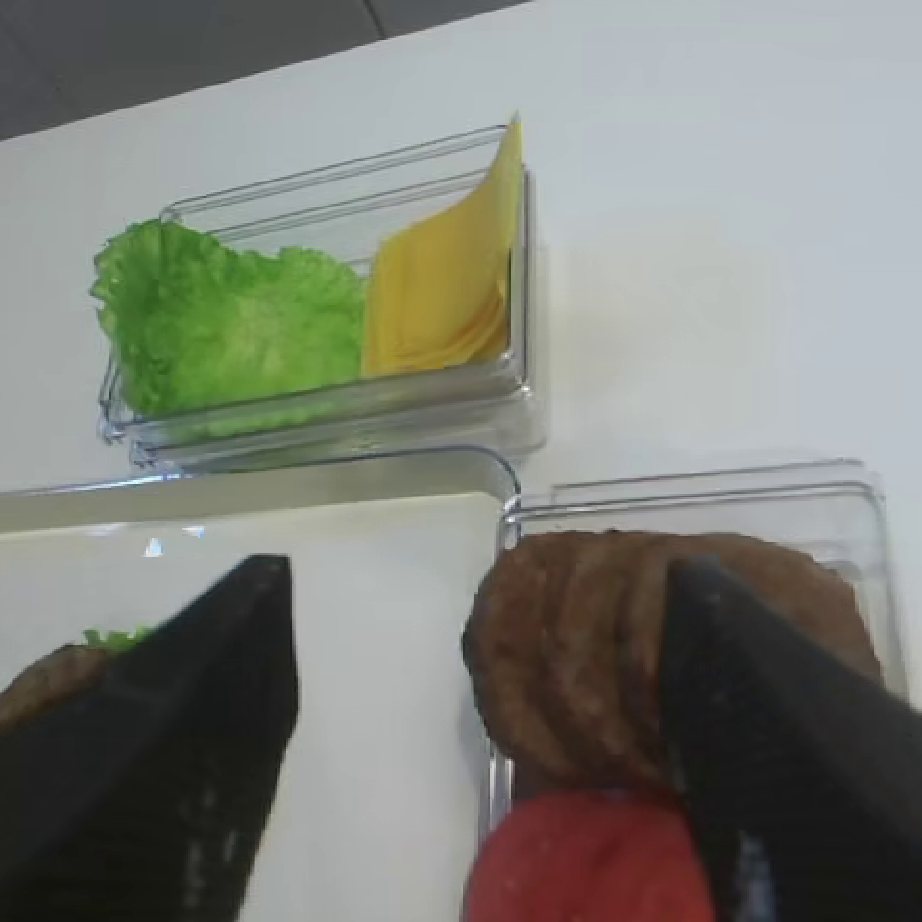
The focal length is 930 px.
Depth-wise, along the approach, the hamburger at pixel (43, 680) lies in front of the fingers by 216 mm.
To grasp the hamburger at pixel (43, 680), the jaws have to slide left.
